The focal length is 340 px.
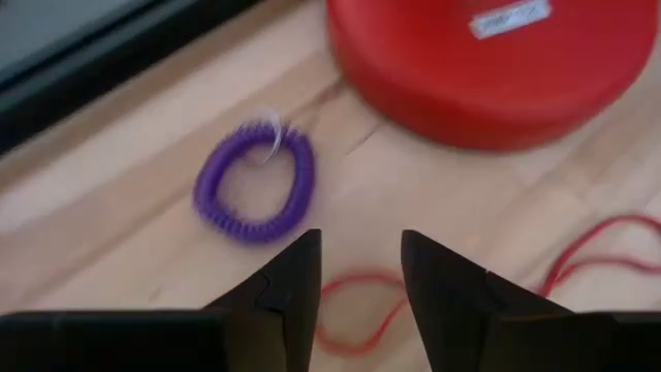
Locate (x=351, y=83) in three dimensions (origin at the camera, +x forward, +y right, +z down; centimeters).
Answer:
(15.5, 0.8, -4.9)

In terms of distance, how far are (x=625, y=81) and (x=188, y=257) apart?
0.190 m

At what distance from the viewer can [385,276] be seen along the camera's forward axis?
0.133 metres

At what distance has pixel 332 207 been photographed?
0.465 feet

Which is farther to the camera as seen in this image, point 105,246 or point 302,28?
point 302,28

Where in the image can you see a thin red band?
(356, 311)

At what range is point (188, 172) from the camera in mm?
146

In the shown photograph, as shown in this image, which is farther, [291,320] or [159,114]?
[159,114]

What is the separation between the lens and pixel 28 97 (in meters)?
0.141

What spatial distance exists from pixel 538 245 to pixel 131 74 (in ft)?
0.651

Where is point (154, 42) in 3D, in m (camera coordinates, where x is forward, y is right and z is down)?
(0.156, -0.084, -0.069)

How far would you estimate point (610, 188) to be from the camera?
0.470 ft

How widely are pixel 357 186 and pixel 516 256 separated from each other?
7.1 centimetres

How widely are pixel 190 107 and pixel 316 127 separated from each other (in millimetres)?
60

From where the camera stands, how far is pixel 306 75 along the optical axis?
0.161 metres

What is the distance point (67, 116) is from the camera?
15.3 centimetres

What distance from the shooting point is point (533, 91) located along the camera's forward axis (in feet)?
0.419

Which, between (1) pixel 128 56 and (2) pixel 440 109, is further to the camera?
(1) pixel 128 56
